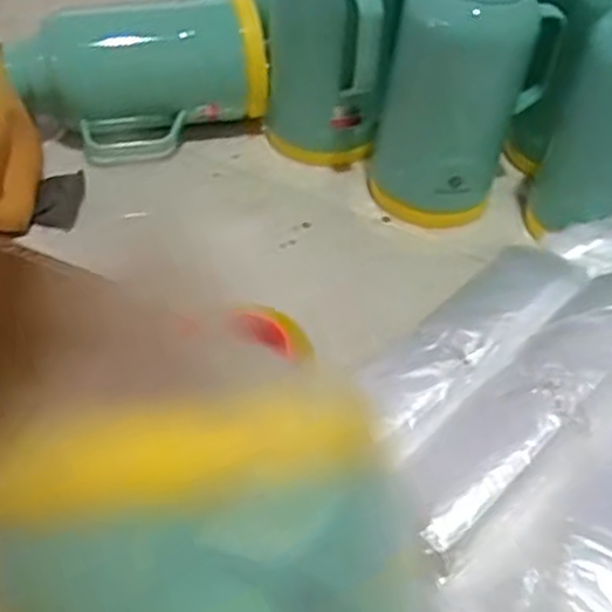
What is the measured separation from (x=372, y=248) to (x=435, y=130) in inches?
5.12

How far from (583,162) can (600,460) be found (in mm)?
342

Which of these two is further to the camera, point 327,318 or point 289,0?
point 289,0

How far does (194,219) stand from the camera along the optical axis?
2.634 feet

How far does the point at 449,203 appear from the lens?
788 mm

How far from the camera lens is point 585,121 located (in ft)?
2.477

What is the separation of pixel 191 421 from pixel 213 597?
1.77 inches

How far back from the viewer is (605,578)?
0.500m

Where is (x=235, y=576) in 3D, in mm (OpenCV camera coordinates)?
(-18, 69, 192)

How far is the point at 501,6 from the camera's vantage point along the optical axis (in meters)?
0.727

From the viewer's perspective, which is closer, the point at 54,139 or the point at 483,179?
the point at 483,179

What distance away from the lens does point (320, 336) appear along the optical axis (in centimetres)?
71.5

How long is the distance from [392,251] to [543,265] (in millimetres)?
148

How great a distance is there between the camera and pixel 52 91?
834 millimetres

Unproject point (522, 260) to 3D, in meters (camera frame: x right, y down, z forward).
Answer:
(0.207, -0.043, 0.737)

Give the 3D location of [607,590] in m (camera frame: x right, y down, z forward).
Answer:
(0.202, 0.190, 0.497)

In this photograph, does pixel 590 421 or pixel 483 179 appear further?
pixel 483 179

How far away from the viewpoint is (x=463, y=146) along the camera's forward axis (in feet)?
2.537

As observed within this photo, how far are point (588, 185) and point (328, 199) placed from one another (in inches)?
10.60

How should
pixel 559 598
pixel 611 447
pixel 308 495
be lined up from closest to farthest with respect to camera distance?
pixel 308 495, pixel 559 598, pixel 611 447

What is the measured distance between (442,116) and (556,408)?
329 mm

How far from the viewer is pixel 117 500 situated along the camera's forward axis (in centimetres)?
18.8

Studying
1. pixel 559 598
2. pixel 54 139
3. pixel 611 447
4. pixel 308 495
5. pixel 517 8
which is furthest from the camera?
pixel 54 139
